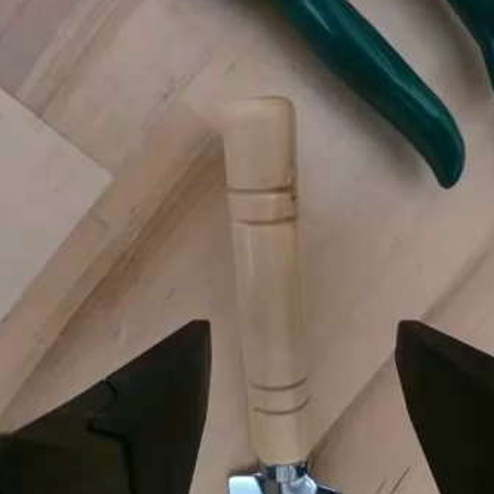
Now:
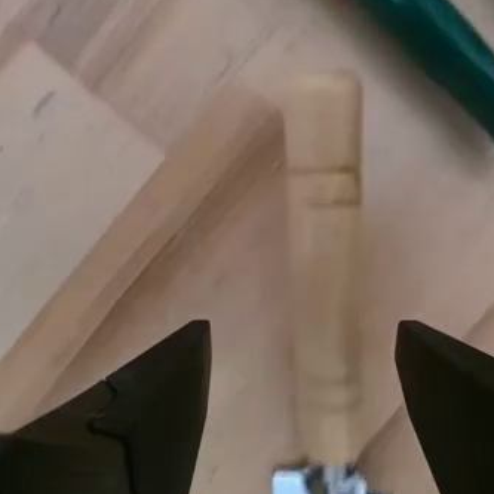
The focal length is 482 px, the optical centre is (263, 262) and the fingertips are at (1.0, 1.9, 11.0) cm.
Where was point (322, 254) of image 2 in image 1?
[266, 268]
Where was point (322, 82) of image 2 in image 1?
[257, 109]
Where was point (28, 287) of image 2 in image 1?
out of view
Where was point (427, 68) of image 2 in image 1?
[359, 92]
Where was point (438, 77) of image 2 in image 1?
[370, 99]
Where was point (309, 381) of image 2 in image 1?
[258, 387]
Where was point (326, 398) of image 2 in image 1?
[275, 402]
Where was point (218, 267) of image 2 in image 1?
[169, 281]
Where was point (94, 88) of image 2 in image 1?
[39, 113]
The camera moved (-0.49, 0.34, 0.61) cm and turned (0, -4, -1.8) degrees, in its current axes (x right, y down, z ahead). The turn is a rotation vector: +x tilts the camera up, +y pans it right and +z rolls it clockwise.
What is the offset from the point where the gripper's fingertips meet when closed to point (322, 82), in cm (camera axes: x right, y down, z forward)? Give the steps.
In image 1: (257, 109)
Lens distortion: small
With the camera's turn undone = (257, 109) rotated by (0, 4, 1.8) degrees = (295, 109)
Parallax in x = 295 - 322 = -27 px
Pixels from centre = 295 - 263 = 32 px
Depth = (focal length * move right - pixels from centre * move ahead) / parallax = (482 * (-0.49) - 32 * 0.61) / (-27) = (-236.18 - 19.52) / (-27) = -255.7 / (-27) = 9.5 cm
Right of the camera = (x - centre x) * depth / focal length = (322 - 263) * 9.5 / 482 = 1.2 cm
Down from the camera = (y - centre y) * depth / focal length = (82 - 262) * 9.5 / 482 = -3.5 cm
Offset = (right, down, depth) - fingertips = (1.2, -3.5, 9.5) - (1.0, 1.9, 11.0) = (0.2, -5.4, -1.5) cm
Between the fingers? no
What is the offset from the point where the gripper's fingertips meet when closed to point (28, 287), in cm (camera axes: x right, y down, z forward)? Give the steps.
In image 1: out of view, so can't triangulate
Estimated depth ~ 11.9 cm
Right of the camera = (x - centre x) * depth / focal length = (28 - 263) * 11.9 / 482 = -5.8 cm
Down from the camera = (y - centre y) * depth / focal length = (287 - 262) * 11.9 / 482 = 0.6 cm
Offset = (right, down, depth) - fingertips = (-5.8, 0.6, 11.9) - (1.0, 1.9, 11.0) = (-6.8, -1.3, 0.9) cm
Between the fingers? no
